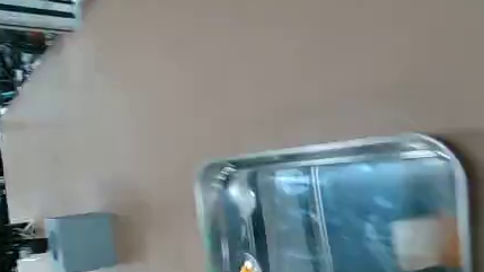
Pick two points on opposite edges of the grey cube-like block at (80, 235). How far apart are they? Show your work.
Physical span ≈ 8.9 cm
Edge pixels: (78, 215), (85, 271)
Apparent span = √((85 - 78)² + (271 - 215)²) = 56 px
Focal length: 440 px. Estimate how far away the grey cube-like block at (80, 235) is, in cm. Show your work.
Depth = focal length · physical span / apparent span = 440 · 8.9 / 56 = 69.9 cm
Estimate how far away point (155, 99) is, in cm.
52.9
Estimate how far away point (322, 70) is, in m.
0.31
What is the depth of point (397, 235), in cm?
26.9
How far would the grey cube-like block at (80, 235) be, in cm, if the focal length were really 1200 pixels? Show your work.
Depth = focal length · physical span / apparent span = 1200 · 8.9 / 56 = 190.7 cm
